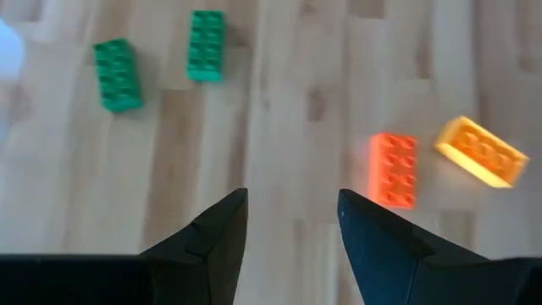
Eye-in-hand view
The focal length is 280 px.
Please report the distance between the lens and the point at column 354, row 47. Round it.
27cm
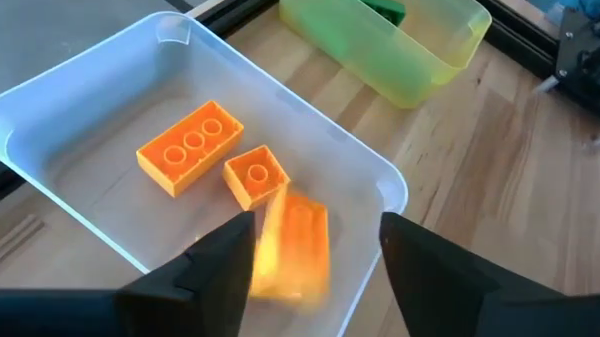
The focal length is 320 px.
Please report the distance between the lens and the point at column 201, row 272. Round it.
6cm
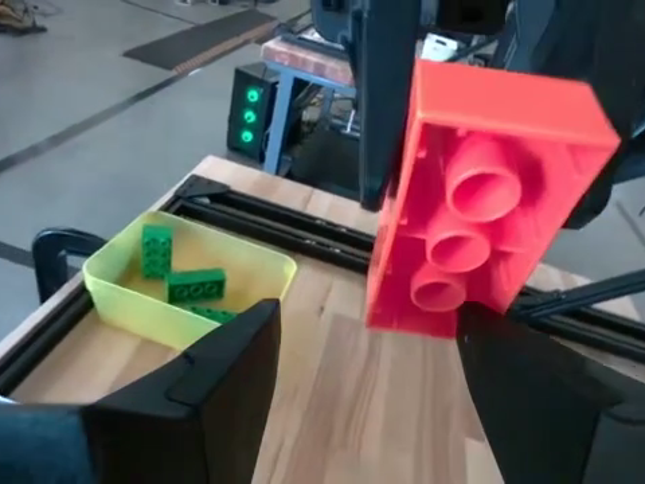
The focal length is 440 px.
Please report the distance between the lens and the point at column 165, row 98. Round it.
295cm
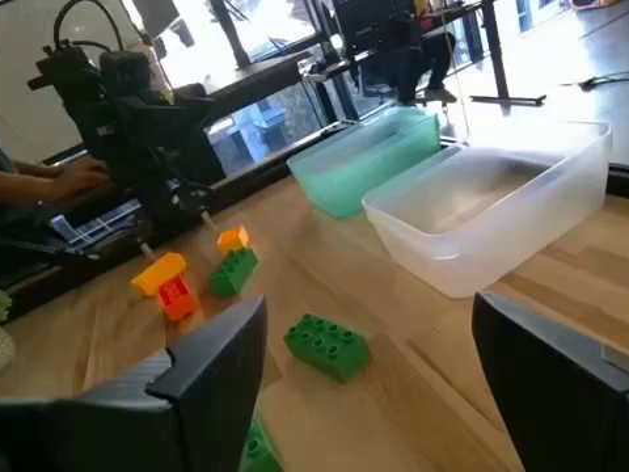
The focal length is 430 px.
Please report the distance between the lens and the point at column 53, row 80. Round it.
55cm
